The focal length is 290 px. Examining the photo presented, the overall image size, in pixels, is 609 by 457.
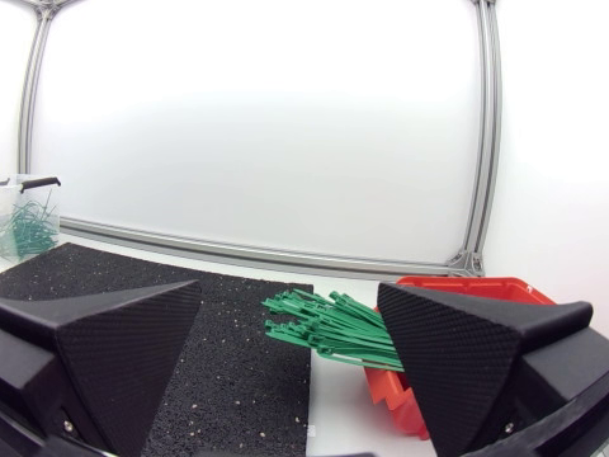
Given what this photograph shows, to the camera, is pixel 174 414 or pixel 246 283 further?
pixel 246 283

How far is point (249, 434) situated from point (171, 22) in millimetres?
800

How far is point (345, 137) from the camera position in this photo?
0.585m

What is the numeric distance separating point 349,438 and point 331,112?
0.568 metres

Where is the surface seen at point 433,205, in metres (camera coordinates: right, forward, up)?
(0.293, 0.610, 0.051)

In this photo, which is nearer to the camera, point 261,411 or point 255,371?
point 261,411

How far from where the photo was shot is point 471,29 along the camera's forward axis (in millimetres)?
495

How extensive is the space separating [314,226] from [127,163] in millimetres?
488

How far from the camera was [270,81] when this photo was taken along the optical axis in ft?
1.829

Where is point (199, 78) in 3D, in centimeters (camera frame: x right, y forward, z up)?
(-23.4, 55.6, 33.7)

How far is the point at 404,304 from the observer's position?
0.279ft

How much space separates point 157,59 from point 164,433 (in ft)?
2.383

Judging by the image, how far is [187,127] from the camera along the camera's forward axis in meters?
0.586

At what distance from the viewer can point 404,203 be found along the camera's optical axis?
61.4cm

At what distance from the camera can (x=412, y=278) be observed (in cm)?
29.4

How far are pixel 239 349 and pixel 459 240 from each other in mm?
556

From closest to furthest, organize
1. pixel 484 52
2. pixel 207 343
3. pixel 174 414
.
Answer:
1. pixel 174 414
2. pixel 207 343
3. pixel 484 52

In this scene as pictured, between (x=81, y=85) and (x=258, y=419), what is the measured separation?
2.894 ft

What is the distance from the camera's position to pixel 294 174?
0.609 meters

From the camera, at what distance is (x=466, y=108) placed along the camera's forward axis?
550mm

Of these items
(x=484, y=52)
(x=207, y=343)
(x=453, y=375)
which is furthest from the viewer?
(x=484, y=52)

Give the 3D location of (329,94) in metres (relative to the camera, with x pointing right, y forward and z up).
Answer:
(0.054, 0.562, 0.282)

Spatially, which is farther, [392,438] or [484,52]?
[484,52]
